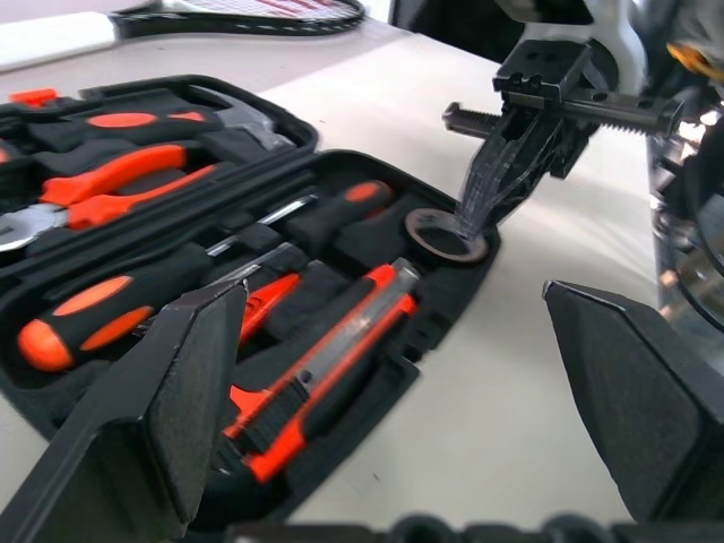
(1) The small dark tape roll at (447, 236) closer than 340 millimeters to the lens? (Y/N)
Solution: Y.
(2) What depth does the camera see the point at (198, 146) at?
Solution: Roughly 272 millimeters.
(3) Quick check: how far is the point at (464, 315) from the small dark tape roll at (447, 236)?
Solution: They're about 51 millimeters apart.
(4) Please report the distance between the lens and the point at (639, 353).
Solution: About 70 millimeters.
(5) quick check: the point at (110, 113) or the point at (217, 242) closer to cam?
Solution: Going with the point at (217, 242).
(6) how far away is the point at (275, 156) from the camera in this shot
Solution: About 273 millimeters from the camera.
